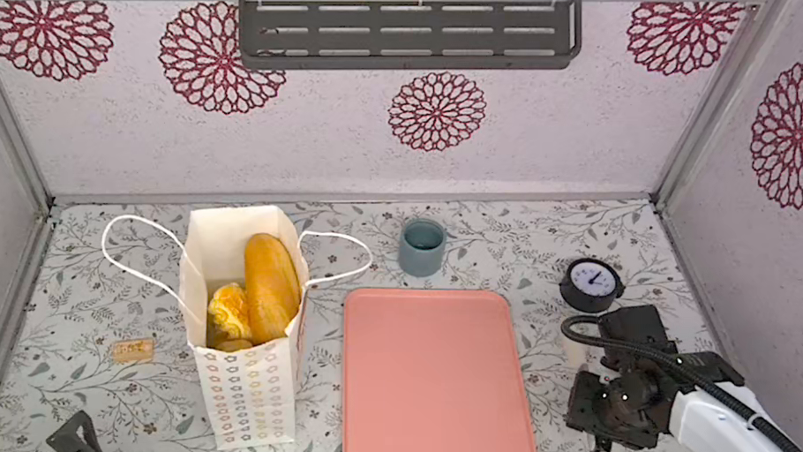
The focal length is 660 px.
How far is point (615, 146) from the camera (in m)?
1.212
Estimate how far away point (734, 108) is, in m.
1.086
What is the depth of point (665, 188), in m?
1.249
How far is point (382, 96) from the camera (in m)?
1.126
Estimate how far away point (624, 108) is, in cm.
114.2
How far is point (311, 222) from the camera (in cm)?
121.2
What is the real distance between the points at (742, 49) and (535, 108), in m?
0.315
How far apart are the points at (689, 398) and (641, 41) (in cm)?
68.9
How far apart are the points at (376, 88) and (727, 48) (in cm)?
56.0
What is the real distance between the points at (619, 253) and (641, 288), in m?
0.079
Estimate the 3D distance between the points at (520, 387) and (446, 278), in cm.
23.2
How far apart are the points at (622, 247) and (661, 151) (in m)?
0.196
